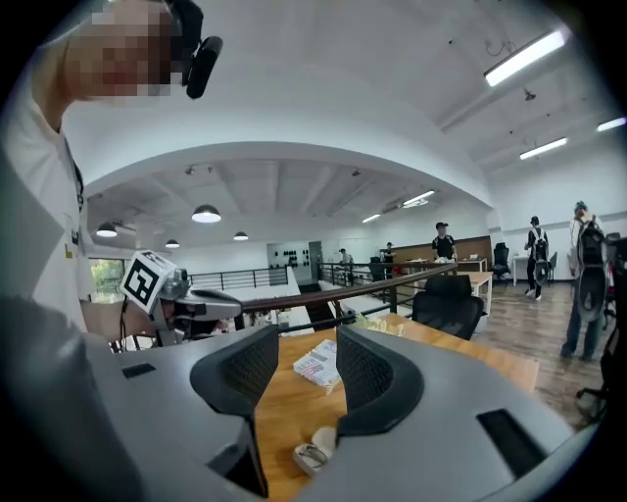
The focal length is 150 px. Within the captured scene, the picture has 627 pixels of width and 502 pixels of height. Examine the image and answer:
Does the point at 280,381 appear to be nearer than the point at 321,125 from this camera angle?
Yes

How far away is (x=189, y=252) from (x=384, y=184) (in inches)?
323.29

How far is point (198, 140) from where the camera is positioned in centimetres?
82.0

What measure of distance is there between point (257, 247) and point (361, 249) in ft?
16.643

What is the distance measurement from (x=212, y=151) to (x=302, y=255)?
6.260 metres

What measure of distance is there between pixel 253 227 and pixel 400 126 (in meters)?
6.079

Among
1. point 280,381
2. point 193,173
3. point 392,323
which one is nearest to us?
point 280,381

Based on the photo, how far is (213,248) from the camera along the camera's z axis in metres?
5.897

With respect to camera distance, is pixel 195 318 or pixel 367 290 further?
pixel 367 290

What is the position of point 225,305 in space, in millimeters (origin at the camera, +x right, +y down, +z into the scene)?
(-142, 88, 218)

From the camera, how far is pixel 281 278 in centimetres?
673.6

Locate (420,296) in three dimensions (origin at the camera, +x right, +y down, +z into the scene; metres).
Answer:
(0.876, 0.358, 1.009)

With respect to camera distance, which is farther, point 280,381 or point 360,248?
point 360,248

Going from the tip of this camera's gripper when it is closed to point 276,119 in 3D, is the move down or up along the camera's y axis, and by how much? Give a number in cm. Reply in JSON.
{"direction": "up", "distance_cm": 119.0}

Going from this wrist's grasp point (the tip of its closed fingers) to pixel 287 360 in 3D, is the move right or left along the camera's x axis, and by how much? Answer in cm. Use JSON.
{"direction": "left", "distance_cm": 11.1}

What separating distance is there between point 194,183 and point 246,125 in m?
3.535

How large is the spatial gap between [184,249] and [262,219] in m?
3.842

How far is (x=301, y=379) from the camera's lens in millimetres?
489

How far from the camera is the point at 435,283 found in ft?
3.069

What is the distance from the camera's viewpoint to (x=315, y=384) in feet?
1.502

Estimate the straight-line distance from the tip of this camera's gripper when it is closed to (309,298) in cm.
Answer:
96.5

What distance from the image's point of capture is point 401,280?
4.135ft

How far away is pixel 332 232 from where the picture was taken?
23.326 feet

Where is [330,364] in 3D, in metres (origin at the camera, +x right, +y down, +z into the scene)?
(0.080, 0.475, 0.538)

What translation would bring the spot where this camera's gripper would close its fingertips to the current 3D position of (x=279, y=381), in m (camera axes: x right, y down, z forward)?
(-0.122, 0.470, 0.371)

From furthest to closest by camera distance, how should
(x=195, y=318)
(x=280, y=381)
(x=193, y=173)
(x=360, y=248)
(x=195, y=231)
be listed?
(x=360, y=248) > (x=195, y=231) > (x=193, y=173) > (x=280, y=381) > (x=195, y=318)

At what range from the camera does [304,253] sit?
712.0cm
